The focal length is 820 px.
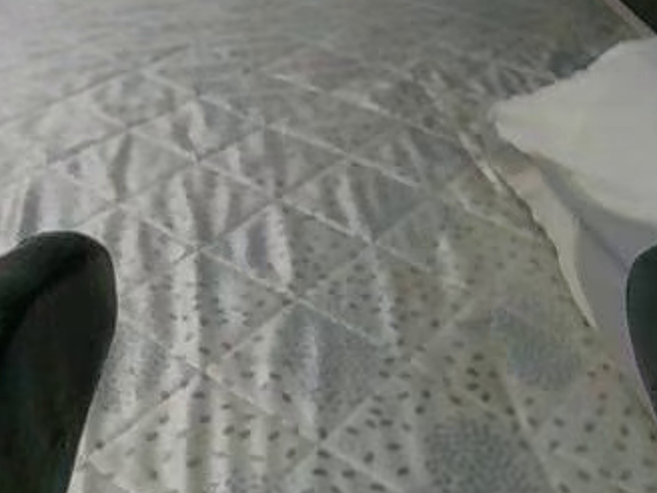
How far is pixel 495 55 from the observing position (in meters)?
0.925

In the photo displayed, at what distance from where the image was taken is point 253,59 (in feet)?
2.942

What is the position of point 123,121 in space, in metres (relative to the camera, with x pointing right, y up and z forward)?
(-0.200, 0.122, 0.784)

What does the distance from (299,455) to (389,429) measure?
6.0 cm

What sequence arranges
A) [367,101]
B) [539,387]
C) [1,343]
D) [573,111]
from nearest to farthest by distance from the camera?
[1,343] → [539,387] → [573,111] → [367,101]

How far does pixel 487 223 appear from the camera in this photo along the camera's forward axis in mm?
683

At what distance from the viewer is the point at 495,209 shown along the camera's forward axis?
0.699 meters

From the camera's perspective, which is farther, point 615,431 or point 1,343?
point 615,431

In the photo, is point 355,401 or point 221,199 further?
point 221,199

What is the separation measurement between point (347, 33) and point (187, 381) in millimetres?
555

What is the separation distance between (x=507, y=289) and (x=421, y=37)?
0.439m

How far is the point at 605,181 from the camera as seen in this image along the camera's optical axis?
21.84 inches

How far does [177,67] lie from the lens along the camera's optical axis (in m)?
0.873

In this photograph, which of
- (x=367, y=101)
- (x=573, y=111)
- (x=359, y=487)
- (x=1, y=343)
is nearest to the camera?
(x=1, y=343)

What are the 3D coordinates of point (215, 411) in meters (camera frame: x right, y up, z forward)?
(-0.072, -0.104, 0.514)

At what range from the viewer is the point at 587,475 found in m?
0.495

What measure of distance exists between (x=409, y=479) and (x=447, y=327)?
13.5 cm

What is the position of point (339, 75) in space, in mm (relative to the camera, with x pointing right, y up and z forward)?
(11, 185, 875)

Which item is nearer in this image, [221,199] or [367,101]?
[221,199]

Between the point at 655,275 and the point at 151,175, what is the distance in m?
0.652

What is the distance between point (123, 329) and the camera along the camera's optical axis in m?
0.567

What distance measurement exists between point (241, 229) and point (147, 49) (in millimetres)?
348

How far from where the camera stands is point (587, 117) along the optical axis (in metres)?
0.611
